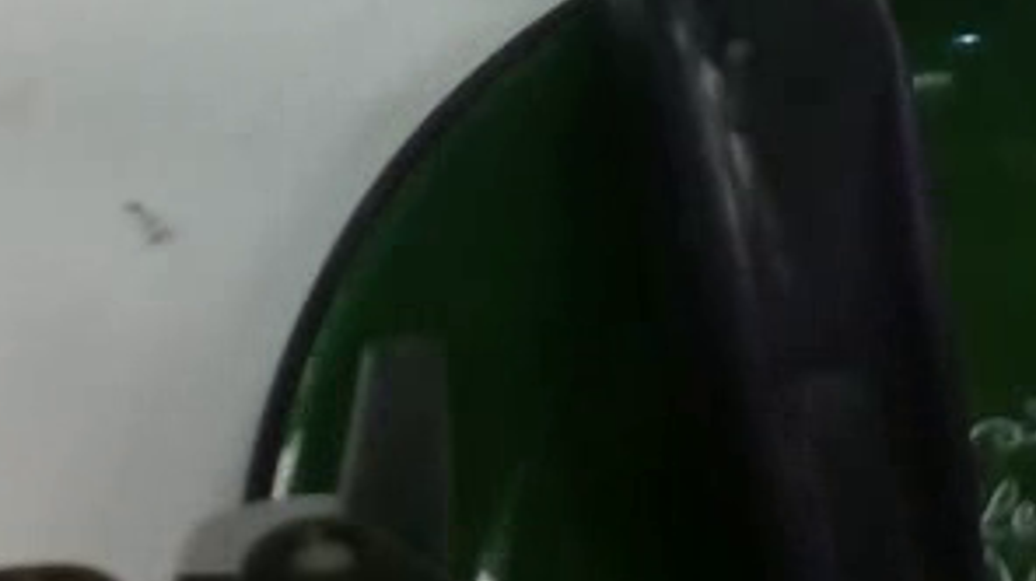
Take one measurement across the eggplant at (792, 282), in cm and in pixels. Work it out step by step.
Actual size ≈ 3.1 cm
Edges: (712, 305), (927, 245)
Apparent size = √((927 − 712)² + (305 − 245)²) = 223 px
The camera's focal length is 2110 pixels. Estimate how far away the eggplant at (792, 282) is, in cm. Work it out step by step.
Distance from the camera = focal length × actual size / apparent size = 2110 × 3.1 / 223 = 29.3 cm
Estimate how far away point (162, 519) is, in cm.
33.0
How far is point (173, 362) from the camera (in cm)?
34.4
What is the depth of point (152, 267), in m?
0.353
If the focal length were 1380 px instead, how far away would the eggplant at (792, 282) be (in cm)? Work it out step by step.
Distance from the camera = focal length × actual size / apparent size = 1380 × 3.1 / 223 = 19.2 cm
